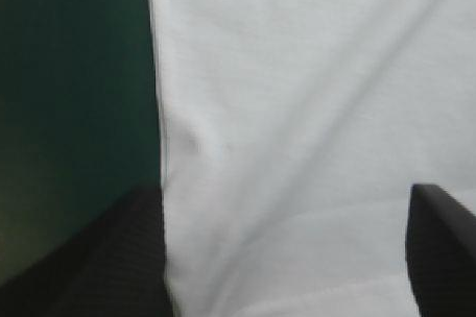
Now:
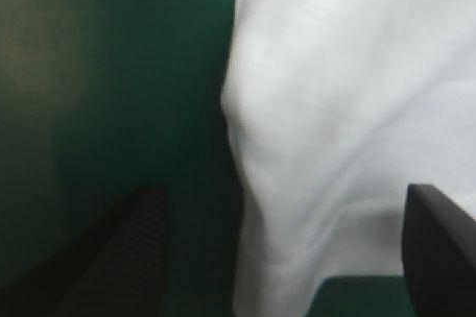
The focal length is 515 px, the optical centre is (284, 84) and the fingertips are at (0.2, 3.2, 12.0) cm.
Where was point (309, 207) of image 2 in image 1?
[209, 301]
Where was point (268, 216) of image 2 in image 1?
[184, 310]
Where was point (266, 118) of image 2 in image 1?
[180, 249]
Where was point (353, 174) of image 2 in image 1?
[235, 277]
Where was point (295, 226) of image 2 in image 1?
[202, 316]
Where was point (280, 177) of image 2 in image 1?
[189, 284]
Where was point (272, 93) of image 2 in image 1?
[184, 234]
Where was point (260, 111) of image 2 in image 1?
[176, 245]
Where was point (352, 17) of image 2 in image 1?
[227, 182]
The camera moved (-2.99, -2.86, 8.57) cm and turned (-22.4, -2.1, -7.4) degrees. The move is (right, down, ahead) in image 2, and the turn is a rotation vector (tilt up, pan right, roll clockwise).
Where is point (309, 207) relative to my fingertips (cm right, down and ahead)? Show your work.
In image 1: (209, 301)
Lens distortion: small
Corrected for the turn = (209, 301) rotated by (22.4, 2.1, 7.4) degrees = (221, 79)
Shift in y = 79 - 207 = -128 px
Pixels from centre = 79 - 84 = -5 px
Depth = (focal length * move down - pixels from centre * move ahead) / shift = (515 * (-2.86) - (-5) * 8.57) / (-128) = (-1472.9 - (-42.85)) / (-128) = -1430.05 / (-128) = 11.2 cm
Right of the camera = (x - centre x) * depth / focal length = (309 - 284) * 11.2 / 515 = 0.5 cm
Down from the camera = (y - centre y) * depth / focal length = (207 - 84) * 11.2 / 515 = 2.7 cm
From the fingertips = (right, down, depth) - fingertips = (0.5, 2.7, 11.2) - (0.2, 3.2, 12.0) = (0.3, -0.5, -0.8) cm
Is that point where the fingertips would close? yes
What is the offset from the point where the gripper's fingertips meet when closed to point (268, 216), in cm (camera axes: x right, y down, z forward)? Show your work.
In image 1: (184, 310)
Lens distortion: small
Corrected for the turn = (184, 310) rotated by (22.4, 2.1, 7.4) degrees = (197, 83)
Shift in y = 83 - 216 = -133 px
Pixels from centre = 83 - 84 = -1 px
Depth = (focal length * move down - pixels from centre * move ahead) / shift = (515 * (-2.86) - (-1) * 8.57) / (-133) = (-1472.9 - (-8.57)) / (-133) = -1464.33 / (-133) = 11.0 cm
Right of the camera = (x - centre x) * depth / focal length = (268 - 284) * 11.0 / 515 = -0.3 cm
Down from the camera = (y - centre y) * depth / focal length = (216 - 84) * 11.0 / 515 = 2.8 cm
From the fingertips = (right, down, depth) - fingertips = (-0.3, 2.8, 11.0) - (0.2, 3.2, 12.0) = (-0.5, -0.4, -1.0) cm
Is that point where the fingertips would close? yes
